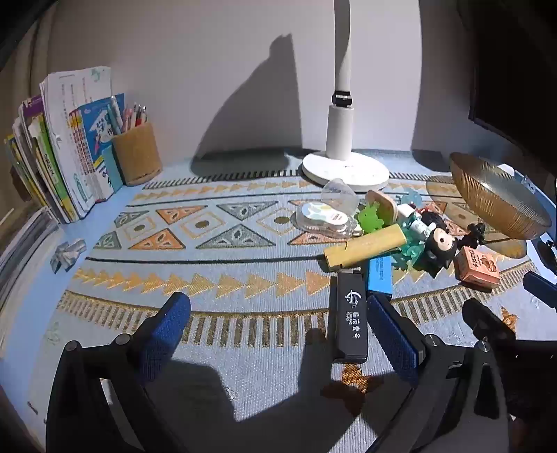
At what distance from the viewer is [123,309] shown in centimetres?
15.7

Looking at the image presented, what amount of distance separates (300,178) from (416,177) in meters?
0.249

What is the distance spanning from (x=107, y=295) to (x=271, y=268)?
0.593ft

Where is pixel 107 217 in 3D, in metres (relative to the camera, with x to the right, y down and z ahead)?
(-0.296, -0.027, 0.290)

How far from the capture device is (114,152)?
0.337 meters

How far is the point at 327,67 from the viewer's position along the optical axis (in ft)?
1.045

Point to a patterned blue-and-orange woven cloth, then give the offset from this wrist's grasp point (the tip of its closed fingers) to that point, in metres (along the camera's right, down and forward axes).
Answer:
(226, 278), offset (-0.045, 0.008, 0.060)

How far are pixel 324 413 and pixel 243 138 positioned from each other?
0.462 metres

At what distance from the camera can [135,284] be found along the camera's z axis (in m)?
0.182

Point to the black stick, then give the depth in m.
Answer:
(350,313), 0.144 m

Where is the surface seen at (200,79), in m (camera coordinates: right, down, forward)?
(-0.152, -0.309, 0.330)

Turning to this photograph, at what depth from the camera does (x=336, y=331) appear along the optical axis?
137mm

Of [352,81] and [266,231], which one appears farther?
[352,81]

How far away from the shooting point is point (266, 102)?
37.1 centimetres

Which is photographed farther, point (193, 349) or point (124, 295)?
point (124, 295)

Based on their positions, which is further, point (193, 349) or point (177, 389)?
point (193, 349)

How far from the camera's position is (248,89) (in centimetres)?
35.3

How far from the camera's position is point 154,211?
0.291 meters

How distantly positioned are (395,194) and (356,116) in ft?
0.655
